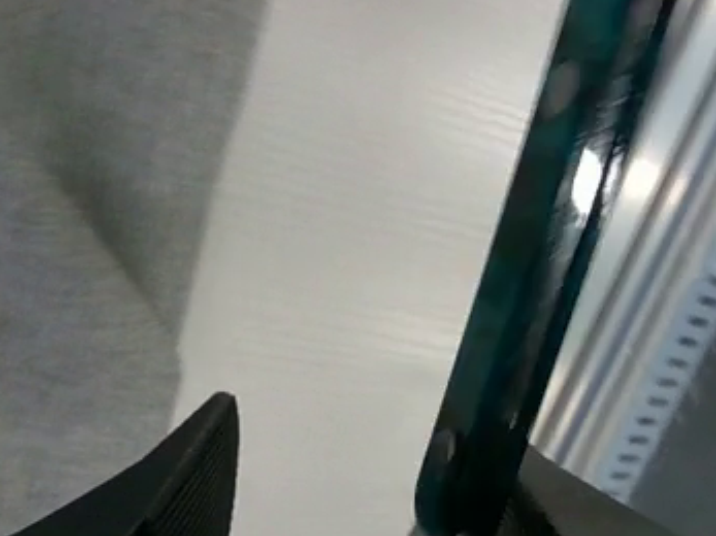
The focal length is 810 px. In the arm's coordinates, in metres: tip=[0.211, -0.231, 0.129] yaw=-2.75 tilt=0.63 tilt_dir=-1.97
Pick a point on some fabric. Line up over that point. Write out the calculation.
Fabric: at (19, 1)
Going straight down, the gripper lands at: (186, 252)
Offset right in the image ~ -0.033 m
Offset up in the image ~ 0.066 m
Image right, in the arm's axes = (cos(yaw), sin(yaw)) = (cos(-2.75), sin(-2.75)) = (-0.924, -0.382)
Image up, in the arm's axes = (-sin(yaw), cos(yaw)) = (0.382, -0.924)
Move = offset right * image right + offset up * image up = -0.033 * (-0.924, -0.382) + 0.066 * (0.382, -0.924) = (0.056, -0.048) m
New position = tip + move = (0.211, -0.231) + (0.056, -0.048) = (0.267, -0.279) m
Length of the move = sqrt(0.056**2 + (-0.048)**2) = 0.074 m
Lined up already (within 0.02 m)? 0.074 >= 0.02, so no
